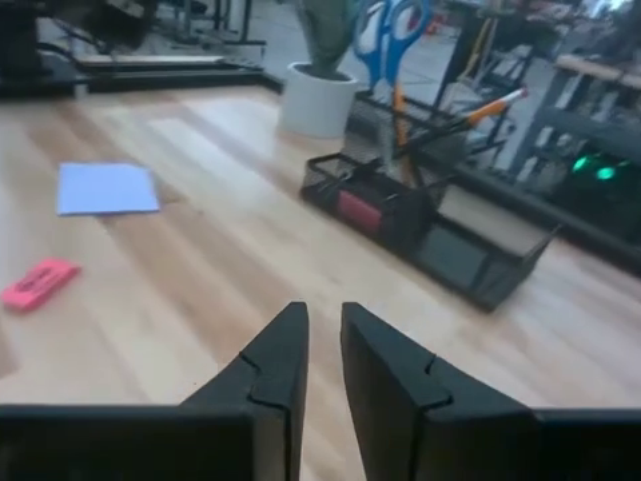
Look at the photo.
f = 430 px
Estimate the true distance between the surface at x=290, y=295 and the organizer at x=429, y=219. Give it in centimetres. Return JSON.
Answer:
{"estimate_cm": 18.7}
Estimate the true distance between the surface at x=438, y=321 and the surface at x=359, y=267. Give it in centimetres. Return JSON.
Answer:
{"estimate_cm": 7.3}
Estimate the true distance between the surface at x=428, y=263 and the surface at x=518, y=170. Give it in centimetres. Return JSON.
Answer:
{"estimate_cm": 300.2}
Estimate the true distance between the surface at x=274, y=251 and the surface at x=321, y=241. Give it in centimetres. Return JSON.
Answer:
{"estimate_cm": 4.8}
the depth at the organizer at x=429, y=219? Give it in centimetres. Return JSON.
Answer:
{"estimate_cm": 42.9}
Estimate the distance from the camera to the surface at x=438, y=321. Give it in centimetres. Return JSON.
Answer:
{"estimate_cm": 31.9}
